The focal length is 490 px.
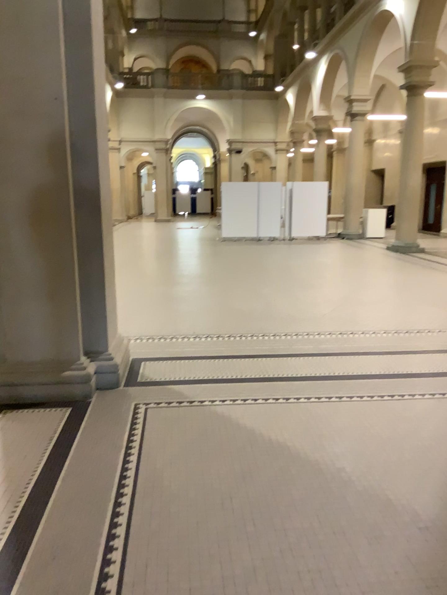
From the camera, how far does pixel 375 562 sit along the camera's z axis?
2.05 m

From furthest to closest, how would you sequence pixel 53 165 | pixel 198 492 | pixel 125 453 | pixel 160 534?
pixel 53 165 → pixel 125 453 → pixel 198 492 → pixel 160 534

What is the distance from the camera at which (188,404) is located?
3625mm

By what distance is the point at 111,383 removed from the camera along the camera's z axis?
391 centimetres

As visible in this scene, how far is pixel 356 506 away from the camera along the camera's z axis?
7.93ft

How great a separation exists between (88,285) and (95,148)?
1039mm

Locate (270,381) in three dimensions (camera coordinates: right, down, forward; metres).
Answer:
(0.39, 0.75, 4.08)

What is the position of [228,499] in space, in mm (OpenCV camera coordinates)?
(28, 1044, 2465)

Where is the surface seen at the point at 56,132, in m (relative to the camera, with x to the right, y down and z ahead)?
(-1.16, -1.11, 3.44)

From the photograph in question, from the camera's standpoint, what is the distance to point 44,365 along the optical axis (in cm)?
370

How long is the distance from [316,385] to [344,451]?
1.03 meters

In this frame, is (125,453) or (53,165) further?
(53,165)

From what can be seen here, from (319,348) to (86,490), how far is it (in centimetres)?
286

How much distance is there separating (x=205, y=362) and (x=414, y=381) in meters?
1.79

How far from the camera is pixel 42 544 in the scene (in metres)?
2.15

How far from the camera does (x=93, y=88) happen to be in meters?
3.60

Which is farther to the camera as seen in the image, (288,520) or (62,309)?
(62,309)

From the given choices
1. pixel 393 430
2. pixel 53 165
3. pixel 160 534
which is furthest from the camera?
pixel 53 165

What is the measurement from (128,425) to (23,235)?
1544 millimetres

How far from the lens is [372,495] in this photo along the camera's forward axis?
8.24 ft

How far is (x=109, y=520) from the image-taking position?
2.31 meters

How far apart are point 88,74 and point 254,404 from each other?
2.69 metres

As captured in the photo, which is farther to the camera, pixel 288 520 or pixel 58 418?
pixel 58 418
